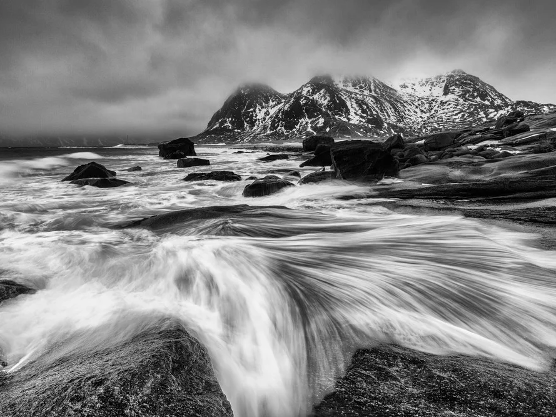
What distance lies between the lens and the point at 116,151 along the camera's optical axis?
5935 cm

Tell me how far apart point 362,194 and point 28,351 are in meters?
7.40

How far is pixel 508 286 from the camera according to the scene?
3093 millimetres

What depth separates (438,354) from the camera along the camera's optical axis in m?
2.05

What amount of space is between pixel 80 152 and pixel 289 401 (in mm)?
55101

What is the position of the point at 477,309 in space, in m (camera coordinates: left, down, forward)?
(-1.87, 0.95, 2.82)

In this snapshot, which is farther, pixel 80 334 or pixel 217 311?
pixel 217 311

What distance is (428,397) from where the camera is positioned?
5.24 ft

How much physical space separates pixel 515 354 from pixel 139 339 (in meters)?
2.71

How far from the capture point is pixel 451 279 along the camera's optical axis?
3344 mm

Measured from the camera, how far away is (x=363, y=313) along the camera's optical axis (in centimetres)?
275

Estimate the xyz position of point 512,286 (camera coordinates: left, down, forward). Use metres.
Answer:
(-2.39, 0.79, 3.08)

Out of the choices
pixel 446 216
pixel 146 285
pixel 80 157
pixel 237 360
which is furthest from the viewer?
pixel 80 157

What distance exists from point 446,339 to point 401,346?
1.32 ft

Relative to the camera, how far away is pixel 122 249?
15.3 feet

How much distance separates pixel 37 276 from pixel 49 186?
1170 centimetres

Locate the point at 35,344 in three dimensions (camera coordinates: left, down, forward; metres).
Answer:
(1.90, 1.07, 2.27)

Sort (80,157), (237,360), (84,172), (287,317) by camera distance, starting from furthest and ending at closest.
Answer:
(80,157) > (84,172) > (287,317) > (237,360)

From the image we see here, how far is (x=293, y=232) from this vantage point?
5.29m

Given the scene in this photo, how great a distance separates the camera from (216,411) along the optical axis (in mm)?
1432

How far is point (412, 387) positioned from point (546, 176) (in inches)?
273
